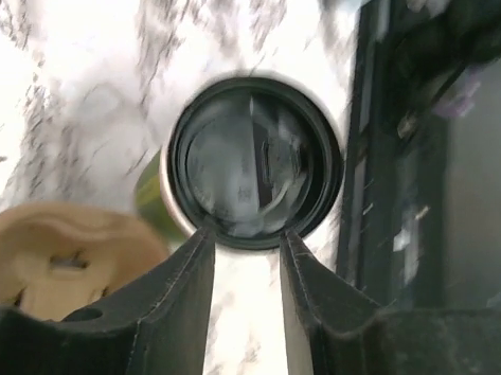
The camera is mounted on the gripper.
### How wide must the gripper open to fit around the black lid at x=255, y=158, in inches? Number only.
3.6

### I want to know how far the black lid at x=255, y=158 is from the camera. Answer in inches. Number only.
8.7

